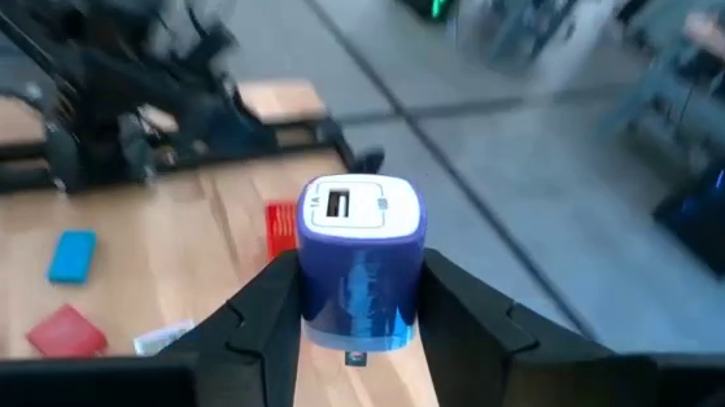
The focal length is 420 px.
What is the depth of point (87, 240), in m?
0.491
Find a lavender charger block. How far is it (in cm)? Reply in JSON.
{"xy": [359, 220], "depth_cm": 9.2}
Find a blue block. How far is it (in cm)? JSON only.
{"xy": [78, 240], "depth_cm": 48.7}
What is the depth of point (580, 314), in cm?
181.0
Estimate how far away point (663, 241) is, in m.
2.321
